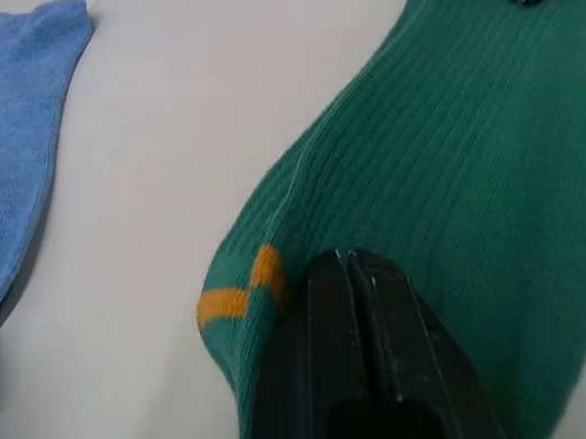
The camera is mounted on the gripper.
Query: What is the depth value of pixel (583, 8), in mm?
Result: The camera is 133 millimeters from pixel (583, 8).
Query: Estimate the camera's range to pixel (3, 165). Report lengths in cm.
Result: 17.0 centimeters, roughly.
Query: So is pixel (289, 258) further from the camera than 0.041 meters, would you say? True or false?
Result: true
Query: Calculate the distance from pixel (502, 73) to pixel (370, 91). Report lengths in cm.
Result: Close to 4.1 centimeters.
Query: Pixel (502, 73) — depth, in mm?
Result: About 128 millimeters.
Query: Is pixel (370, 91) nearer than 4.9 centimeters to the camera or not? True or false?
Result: false
